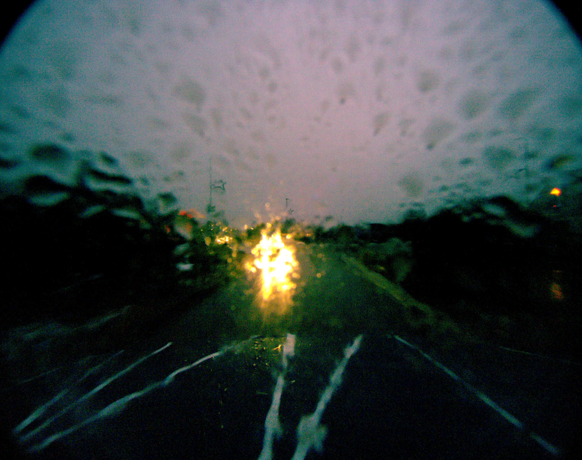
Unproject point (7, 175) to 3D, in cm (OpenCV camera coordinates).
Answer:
(-1368, -270, 984)

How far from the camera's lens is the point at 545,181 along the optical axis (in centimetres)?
933

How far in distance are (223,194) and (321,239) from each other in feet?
37.1

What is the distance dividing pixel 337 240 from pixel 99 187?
19899 mm

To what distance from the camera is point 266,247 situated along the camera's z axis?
16525mm

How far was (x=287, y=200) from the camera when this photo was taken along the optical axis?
4128cm

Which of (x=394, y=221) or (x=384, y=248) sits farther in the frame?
(x=394, y=221)

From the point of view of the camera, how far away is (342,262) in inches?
409

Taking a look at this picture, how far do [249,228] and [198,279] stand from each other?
173 ft

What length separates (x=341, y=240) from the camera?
73.0ft

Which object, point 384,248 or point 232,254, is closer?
point 232,254

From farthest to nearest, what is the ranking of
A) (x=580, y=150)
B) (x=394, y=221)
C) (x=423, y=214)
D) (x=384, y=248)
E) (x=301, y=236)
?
(x=394, y=221) > (x=301, y=236) > (x=384, y=248) > (x=580, y=150) > (x=423, y=214)

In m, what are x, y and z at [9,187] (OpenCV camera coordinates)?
(-14.25, -2.24, 10.29)

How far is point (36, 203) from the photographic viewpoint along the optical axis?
10.4 meters

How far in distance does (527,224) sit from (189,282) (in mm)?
23240

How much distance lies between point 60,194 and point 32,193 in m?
0.97

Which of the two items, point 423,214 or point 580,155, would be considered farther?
point 580,155

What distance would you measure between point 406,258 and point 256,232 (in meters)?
52.8

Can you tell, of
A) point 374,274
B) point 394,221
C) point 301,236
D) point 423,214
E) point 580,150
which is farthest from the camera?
point 394,221

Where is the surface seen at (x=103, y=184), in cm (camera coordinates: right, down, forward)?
(-1287, -325, 1397)

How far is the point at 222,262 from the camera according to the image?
10.2m

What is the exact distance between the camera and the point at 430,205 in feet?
14.1

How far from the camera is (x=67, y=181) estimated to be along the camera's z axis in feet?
39.7
